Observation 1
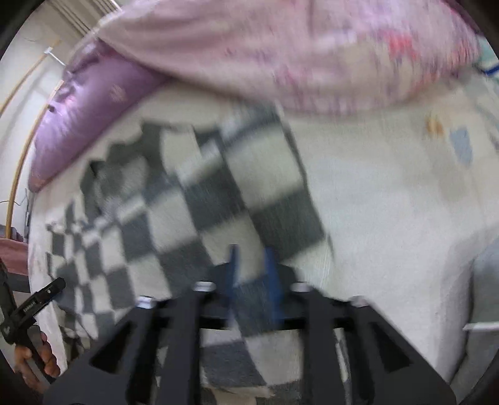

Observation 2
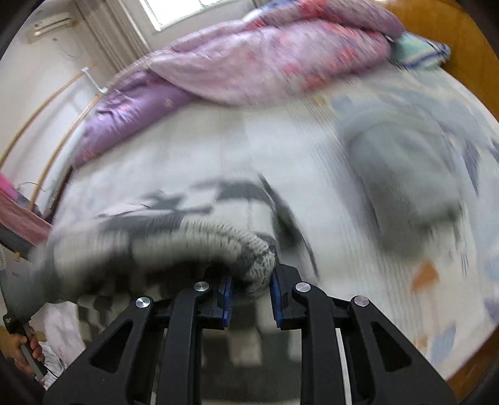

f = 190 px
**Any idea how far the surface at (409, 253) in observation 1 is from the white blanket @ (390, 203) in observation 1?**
Approx. 6.5 centimetres.

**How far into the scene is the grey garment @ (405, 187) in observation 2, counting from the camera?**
Approx. 18.4 centimetres.

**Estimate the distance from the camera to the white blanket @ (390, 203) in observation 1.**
Approx. 17.8 centimetres.

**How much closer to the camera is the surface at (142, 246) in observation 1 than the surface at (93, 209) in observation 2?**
28.7 centimetres.

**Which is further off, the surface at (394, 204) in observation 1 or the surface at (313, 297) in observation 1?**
The surface at (394, 204) in observation 1.

